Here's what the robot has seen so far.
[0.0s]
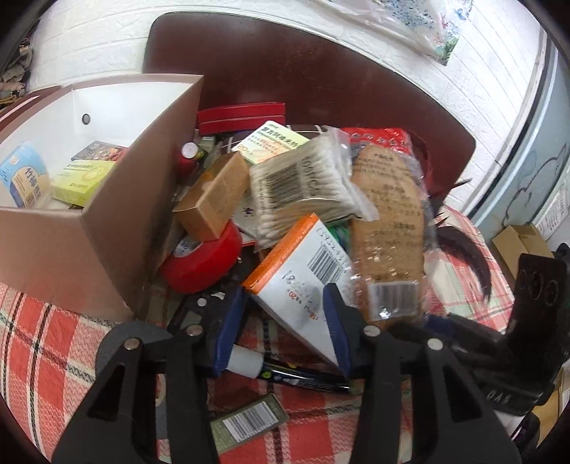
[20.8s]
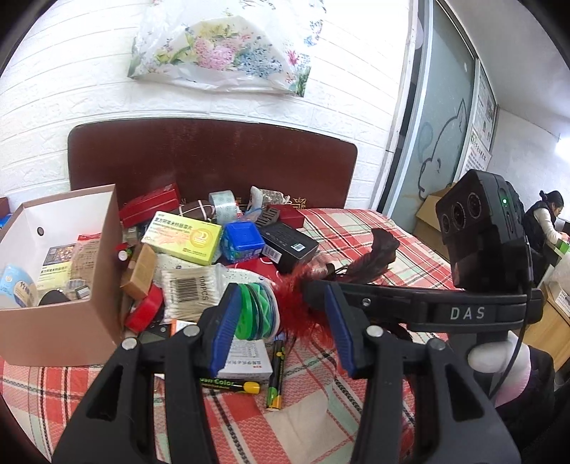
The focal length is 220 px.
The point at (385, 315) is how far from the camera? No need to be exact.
4 inches, roughly.

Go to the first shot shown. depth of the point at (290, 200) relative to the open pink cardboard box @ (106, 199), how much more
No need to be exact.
Something like 3 inches.

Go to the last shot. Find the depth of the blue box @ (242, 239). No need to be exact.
Maybe 13 inches.

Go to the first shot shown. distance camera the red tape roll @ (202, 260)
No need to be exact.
Estimated at 5 inches.

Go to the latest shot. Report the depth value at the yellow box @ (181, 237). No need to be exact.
It's roughly 12 inches from the lens.

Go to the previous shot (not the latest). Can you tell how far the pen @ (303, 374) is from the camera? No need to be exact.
Depth: 5 inches.

